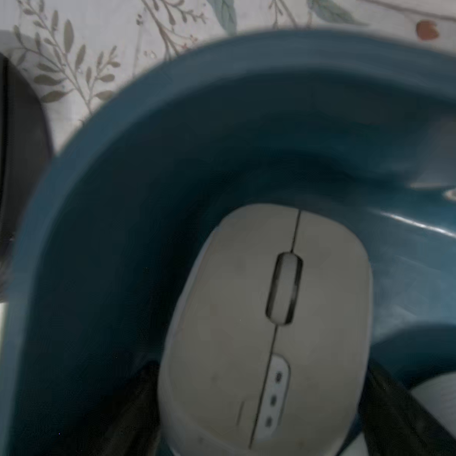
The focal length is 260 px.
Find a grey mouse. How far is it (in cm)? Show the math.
Location: (269, 315)
Endpoints: (171, 322), (368, 349)
Span in pixels = sqrt((368 - 171)^2 + (349 - 322)^2) = 199 px
Physical span ≈ 5.8 cm
Distance from the camera = focal length * physical span / span in pixels = 260 * 5.8 / 199 = 7.6 cm
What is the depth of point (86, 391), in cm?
6.7
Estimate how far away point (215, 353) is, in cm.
7.2
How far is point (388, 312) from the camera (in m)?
0.101
